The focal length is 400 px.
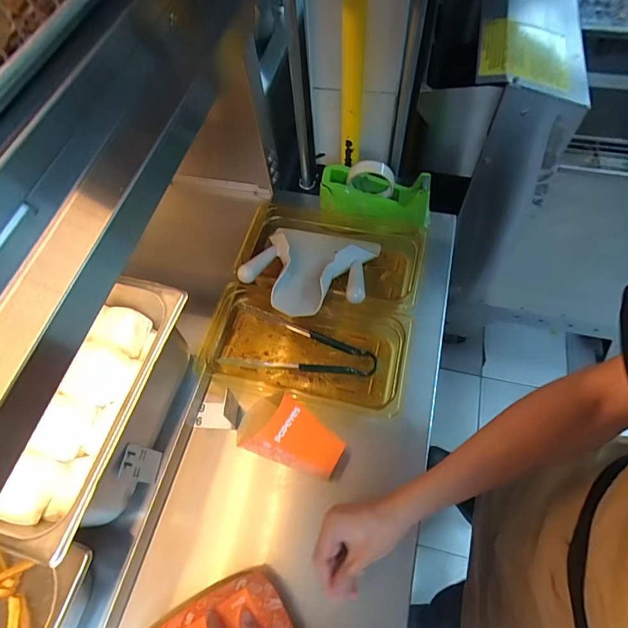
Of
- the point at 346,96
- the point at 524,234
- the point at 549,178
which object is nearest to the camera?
the point at 346,96

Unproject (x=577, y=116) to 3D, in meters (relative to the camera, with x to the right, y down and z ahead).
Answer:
(0.442, -0.333, 0.666)

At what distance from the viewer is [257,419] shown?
61.2 centimetres

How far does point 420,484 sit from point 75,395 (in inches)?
17.25

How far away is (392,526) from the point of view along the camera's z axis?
0.438 meters

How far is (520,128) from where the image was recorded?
0.725m

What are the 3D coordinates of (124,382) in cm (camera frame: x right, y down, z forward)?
(-25.6, 9.2, 53.4)

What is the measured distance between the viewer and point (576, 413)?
1.279 feet

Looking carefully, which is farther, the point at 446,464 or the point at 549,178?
the point at 549,178

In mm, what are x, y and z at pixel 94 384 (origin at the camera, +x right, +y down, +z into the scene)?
(-287, 93, 519)

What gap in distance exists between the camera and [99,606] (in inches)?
20.41

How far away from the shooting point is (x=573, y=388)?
1.292 feet

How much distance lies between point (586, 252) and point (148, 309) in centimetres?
108.1

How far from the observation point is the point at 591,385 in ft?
1.262

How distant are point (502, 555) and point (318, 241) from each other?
55.3 cm

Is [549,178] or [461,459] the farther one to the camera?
[549,178]

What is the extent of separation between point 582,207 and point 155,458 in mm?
1051

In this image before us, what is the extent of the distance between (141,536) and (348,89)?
2.397ft

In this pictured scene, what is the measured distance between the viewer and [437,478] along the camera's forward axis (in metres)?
0.437

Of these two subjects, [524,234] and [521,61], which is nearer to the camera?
[521,61]

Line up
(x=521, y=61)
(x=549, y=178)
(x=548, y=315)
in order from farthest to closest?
(x=548, y=315)
(x=549, y=178)
(x=521, y=61)

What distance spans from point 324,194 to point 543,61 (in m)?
0.433

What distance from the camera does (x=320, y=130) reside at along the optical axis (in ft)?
2.561
